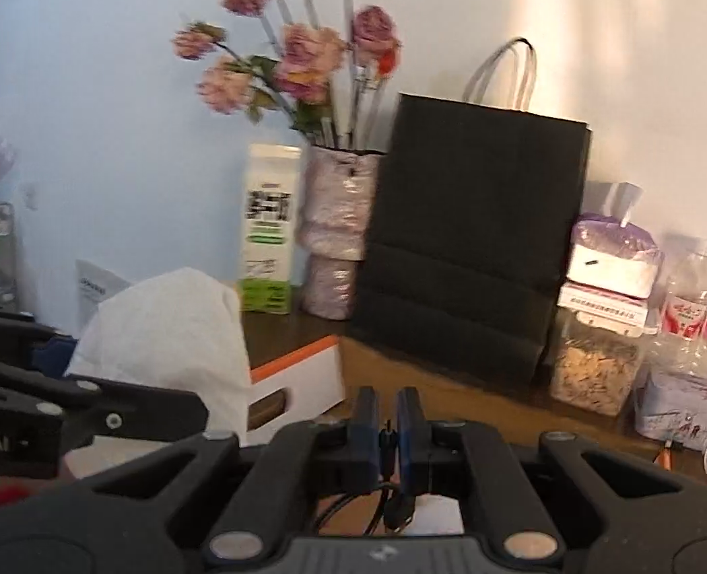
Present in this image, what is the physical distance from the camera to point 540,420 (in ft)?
1.287

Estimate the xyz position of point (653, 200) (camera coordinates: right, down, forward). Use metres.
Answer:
(0.389, -0.113, 0.563)

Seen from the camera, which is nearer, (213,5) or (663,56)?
(663,56)

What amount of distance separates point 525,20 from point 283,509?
71.3 centimetres

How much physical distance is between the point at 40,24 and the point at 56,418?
1.828m

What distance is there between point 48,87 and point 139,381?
62.70 inches

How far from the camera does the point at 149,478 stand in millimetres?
74

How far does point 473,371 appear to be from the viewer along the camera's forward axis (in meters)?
0.613

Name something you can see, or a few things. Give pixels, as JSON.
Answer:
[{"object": "small plug", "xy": [401, 509]}]

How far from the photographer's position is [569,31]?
572 mm

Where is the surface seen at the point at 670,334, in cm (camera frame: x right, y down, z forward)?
(39.1, 6.0, 53.0)

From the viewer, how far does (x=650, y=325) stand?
1.621 feet

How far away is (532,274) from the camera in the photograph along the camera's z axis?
55.4 centimetres

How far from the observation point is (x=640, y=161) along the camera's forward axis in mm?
563

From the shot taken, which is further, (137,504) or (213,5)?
(213,5)

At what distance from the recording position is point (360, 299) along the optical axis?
27.21 inches

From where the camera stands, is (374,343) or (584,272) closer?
(584,272)

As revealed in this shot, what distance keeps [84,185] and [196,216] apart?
1.646ft
